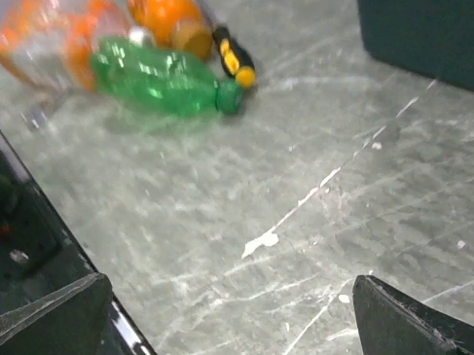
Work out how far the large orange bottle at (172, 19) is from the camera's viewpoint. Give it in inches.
18.0 inches
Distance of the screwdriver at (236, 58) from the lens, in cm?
42.5 centimeters
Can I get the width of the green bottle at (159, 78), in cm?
5.9 centimeters
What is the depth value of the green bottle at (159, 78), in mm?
422 millimeters
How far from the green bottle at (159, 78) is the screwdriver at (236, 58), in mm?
80 millimeters
